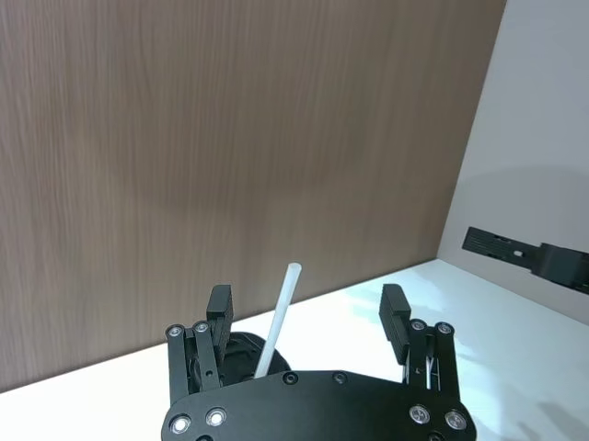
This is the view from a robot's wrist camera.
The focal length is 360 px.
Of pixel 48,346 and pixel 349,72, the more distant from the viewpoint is pixel 349,72.
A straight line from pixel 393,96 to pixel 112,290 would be 0.474 meters long.
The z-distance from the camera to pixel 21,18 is 0.273 meters.
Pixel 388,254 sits 0.717 meters from the camera.
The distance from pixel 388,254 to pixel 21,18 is 0.634 meters.
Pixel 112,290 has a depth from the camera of 0.391 meters.
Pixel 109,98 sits 0.327 meters from the camera.
